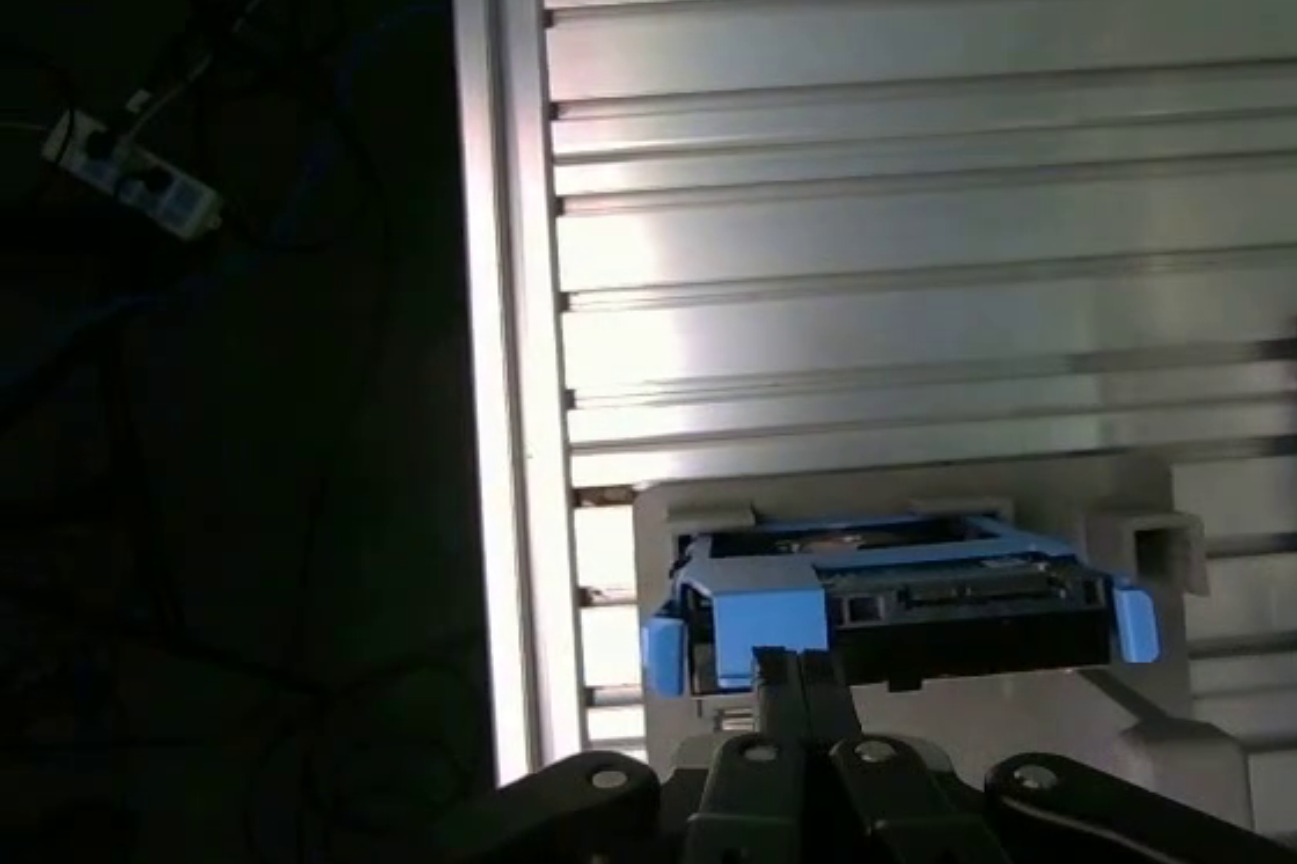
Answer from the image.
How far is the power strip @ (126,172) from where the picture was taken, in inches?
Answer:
45.2 in
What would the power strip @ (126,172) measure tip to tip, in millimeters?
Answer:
235 mm
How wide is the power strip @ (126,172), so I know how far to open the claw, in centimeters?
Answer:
7.0 cm
